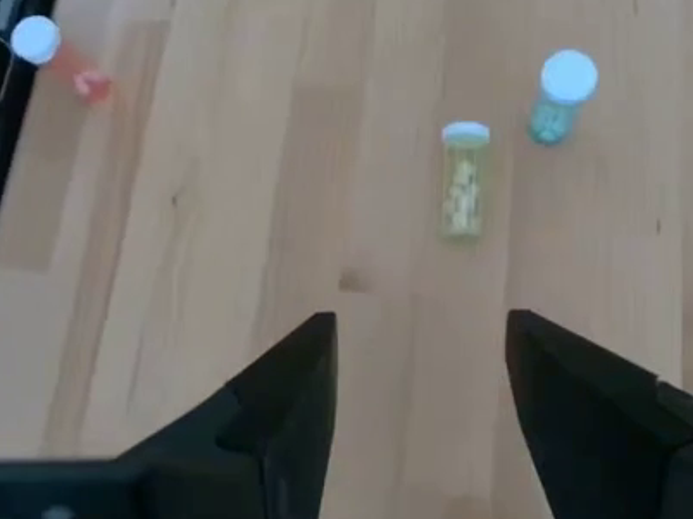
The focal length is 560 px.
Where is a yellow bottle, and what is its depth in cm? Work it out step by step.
Pixel: (466, 135)
Edges: (465, 123), (465, 237)
Span in pixels = 237 - 123 = 114 px
Actual span ~ 6.4 cm
Distance = focal length * actual span / span in pixels = 560 * 6.4 / 114 = 31.4 cm
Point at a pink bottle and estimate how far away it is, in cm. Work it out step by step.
Pixel: (40, 47)
Edges: (18, 22), (98, 101)
Span in pixels = sqrt((98 - 18)**2 + (101 - 22)**2) = 112 px
Actual span ~ 6.5 cm
Distance = focal length * actual span / span in pixels = 560 * 6.5 / 112 = 32.5 cm
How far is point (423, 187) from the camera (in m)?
0.33
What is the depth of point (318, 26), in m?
0.37
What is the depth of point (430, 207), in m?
0.33
